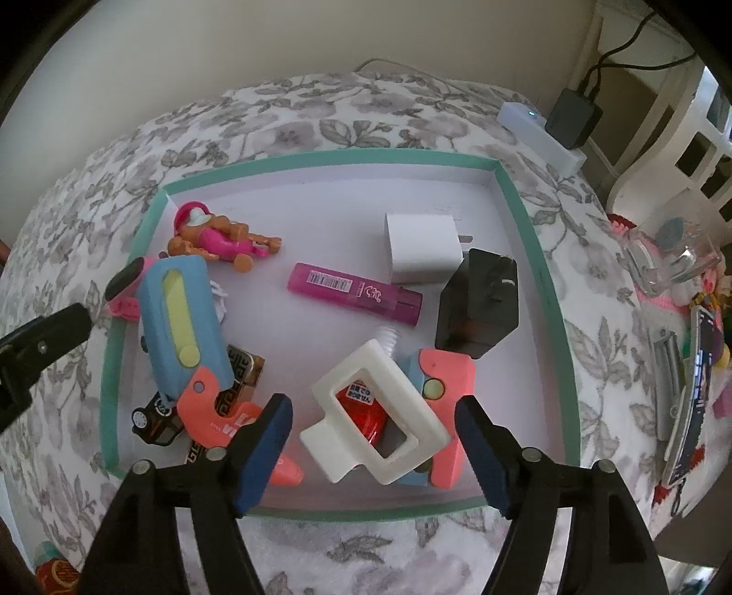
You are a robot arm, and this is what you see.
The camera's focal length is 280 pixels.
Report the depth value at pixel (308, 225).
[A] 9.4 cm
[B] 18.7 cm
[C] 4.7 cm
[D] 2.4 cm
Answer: [B] 18.7 cm
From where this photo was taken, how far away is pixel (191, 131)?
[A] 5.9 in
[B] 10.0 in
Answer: [B] 10.0 in
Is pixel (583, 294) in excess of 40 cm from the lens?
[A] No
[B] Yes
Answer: [A] No
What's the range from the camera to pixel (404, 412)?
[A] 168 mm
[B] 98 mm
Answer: [B] 98 mm
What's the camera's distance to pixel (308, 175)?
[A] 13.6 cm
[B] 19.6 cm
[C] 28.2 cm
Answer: [B] 19.6 cm
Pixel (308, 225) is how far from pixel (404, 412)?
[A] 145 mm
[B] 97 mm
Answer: [A] 145 mm
